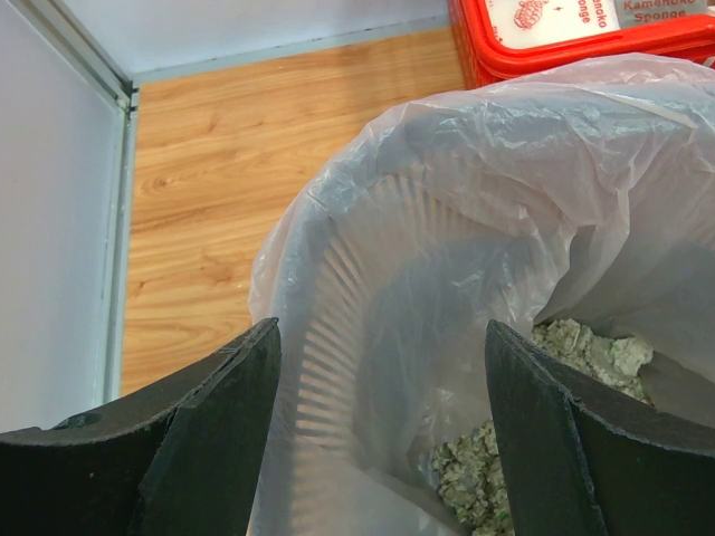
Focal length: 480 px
Work out how far left or right the bag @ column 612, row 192 is from the claw. Reply in plain English. Roughly 96 millimeters right.
Project the fingertip-to-bag vector onto the approach axis: how long is it? Reply in plain English. 73 millimeters ahead.
